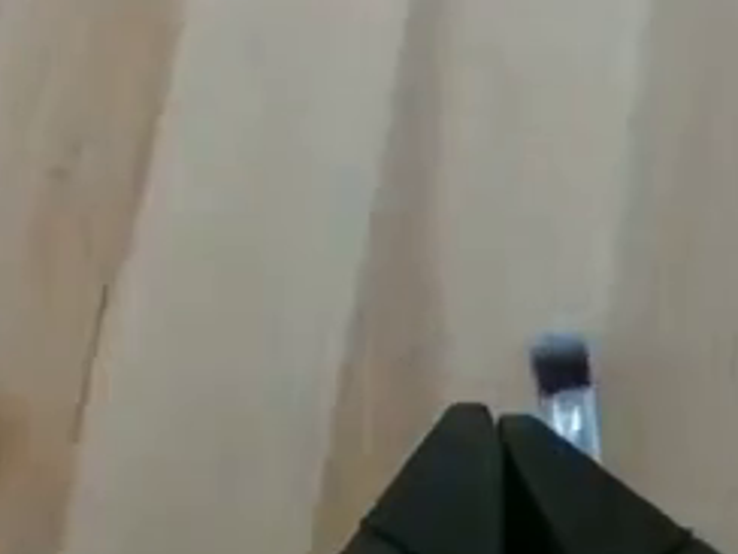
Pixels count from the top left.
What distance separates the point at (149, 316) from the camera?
The camera is 187mm from the point at (149, 316).

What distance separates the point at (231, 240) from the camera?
The camera is 189mm from the point at (231, 240).

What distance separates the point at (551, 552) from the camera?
The camera is 76mm from the point at (551, 552).

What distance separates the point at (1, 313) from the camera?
The camera is 189mm from the point at (1, 313).

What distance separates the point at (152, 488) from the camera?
The camera is 181mm from the point at (152, 488).

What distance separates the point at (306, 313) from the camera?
The camera is 185mm from the point at (306, 313).

